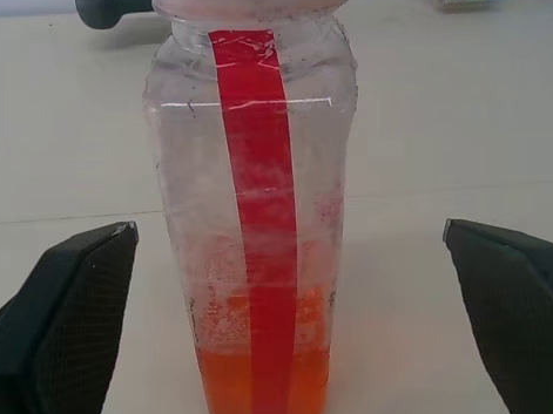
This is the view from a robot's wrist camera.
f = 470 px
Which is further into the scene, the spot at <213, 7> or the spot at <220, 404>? The spot at <220, 404>
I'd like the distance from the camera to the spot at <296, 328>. 128mm
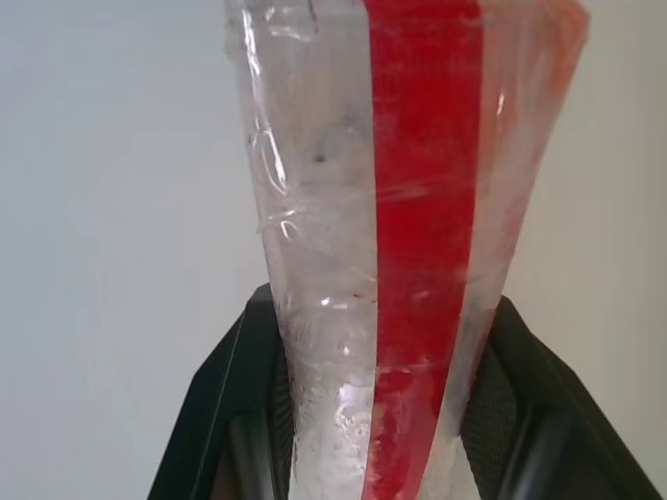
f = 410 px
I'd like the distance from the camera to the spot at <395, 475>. 80mm
